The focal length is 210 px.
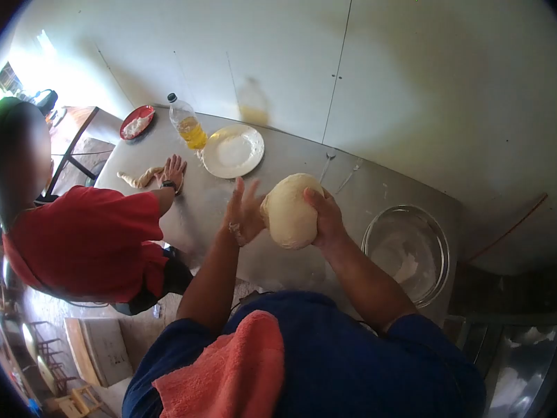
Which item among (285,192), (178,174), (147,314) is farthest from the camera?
(147,314)

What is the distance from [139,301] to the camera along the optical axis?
57.3cm

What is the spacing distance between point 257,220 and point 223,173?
39.6 centimetres

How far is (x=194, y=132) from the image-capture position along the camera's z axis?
75.1 centimetres

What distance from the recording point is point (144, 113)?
3.117 ft

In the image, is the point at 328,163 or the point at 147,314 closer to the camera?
the point at 328,163

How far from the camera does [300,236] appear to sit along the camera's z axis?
385 millimetres

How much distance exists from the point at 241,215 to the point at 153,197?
0.871 feet

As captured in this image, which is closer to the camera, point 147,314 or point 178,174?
point 178,174

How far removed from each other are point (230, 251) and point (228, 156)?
1.685 feet

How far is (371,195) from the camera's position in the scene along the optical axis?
2.561 feet

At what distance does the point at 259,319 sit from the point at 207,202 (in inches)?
25.87

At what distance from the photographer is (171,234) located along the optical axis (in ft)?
2.487

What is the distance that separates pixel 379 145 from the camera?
0.659 metres

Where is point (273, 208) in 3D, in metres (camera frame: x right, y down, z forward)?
(-0.009, -0.001, 0.392)

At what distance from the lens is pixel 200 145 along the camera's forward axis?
0.834 m

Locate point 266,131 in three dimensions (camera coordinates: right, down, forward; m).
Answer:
(-0.050, -0.316, 0.839)

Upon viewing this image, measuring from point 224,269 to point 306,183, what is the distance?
0.772 feet

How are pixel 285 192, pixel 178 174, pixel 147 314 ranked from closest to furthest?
pixel 285 192 → pixel 178 174 → pixel 147 314

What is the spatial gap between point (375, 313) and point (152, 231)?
561 mm

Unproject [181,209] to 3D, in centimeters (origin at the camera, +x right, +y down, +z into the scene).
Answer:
(-40.7, 0.2, 83.4)

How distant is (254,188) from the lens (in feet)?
1.651
